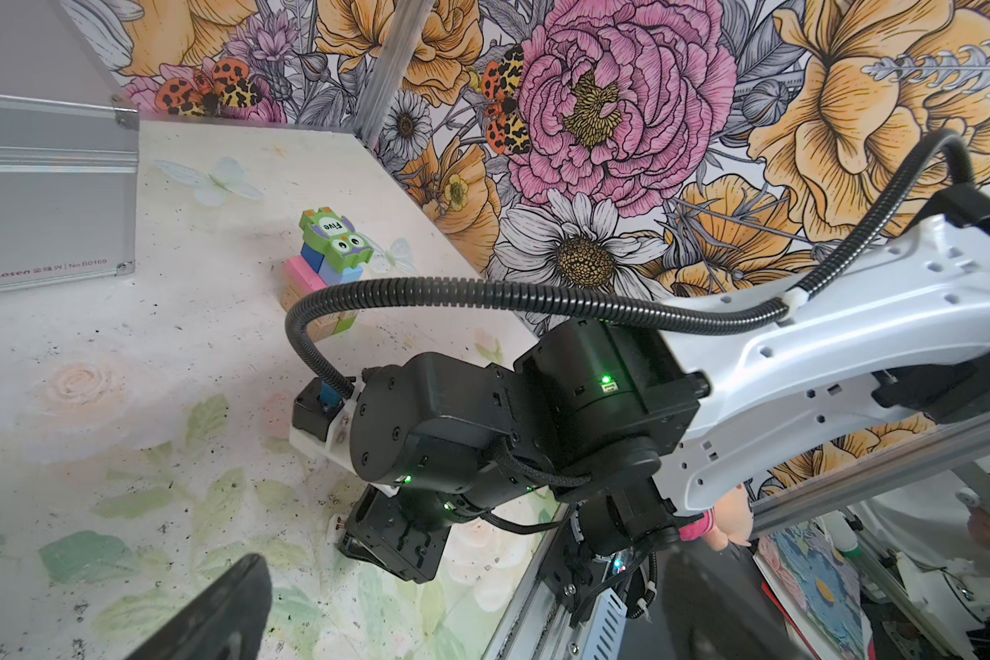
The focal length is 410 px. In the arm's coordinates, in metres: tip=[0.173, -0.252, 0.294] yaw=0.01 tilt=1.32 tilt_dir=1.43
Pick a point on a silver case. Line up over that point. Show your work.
Silver case: pixel (20, 187)
Going straight down, the gripper lands: below the picture
Offset right in the picture: about -0.257 m
Offset up in the picture: about 0.248 m
Picture right, in the arm's axes = (cos(yaw), sin(yaw)) = (cos(0.01), sin(0.01)) = (1.000, 0.010)
Picture up, in the arm's axes = (-sin(yaw), cos(yaw)) = (-0.010, 1.000)
Move = offset right * picture right + offset up * picture up = -0.257 * (1.000, 0.010) + 0.248 * (-0.010, 1.000) = (-0.259, 0.245) m
Target = tip + move = (0.173, -0.252) + (-0.259, 0.245) = (-0.086, -0.007) m
Length of the move = sqrt((-0.259)^2 + 0.245^2) = 0.357 m
Lined up already (within 0.02 m)? 0.357 >= 0.02, so no
